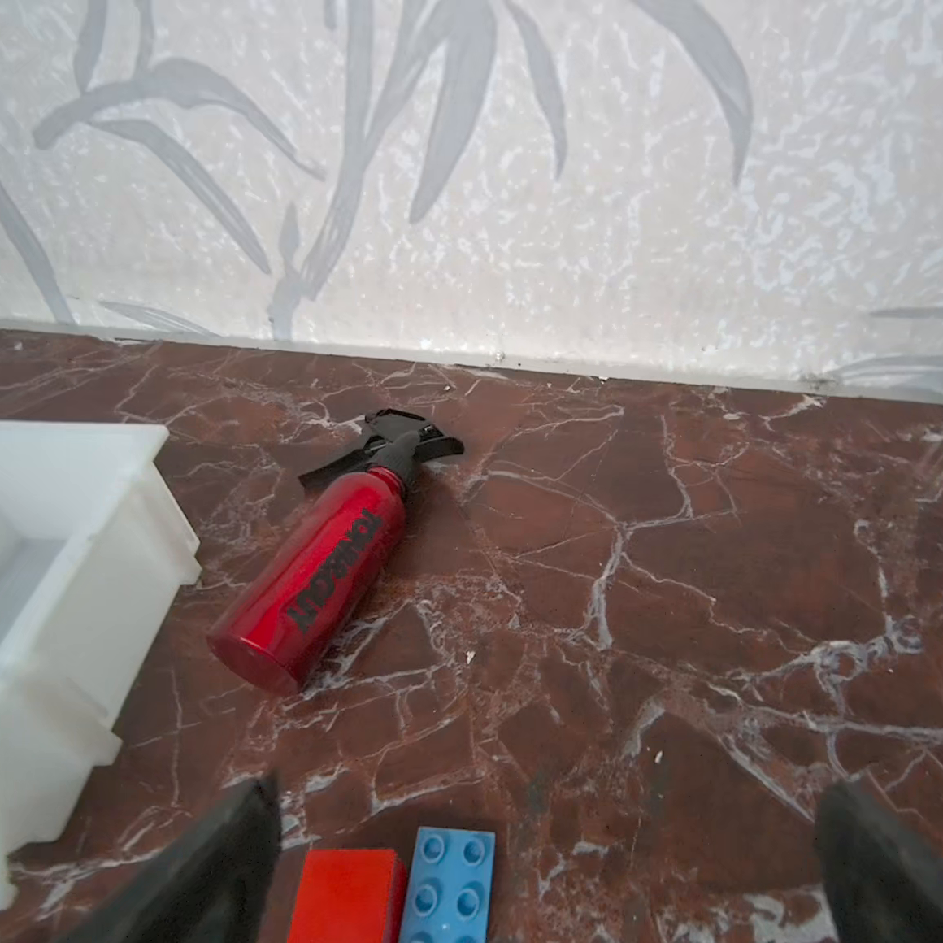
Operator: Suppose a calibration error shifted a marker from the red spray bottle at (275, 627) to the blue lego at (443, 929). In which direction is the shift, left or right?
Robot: Right.
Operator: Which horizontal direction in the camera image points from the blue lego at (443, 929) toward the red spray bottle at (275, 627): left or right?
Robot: Left.
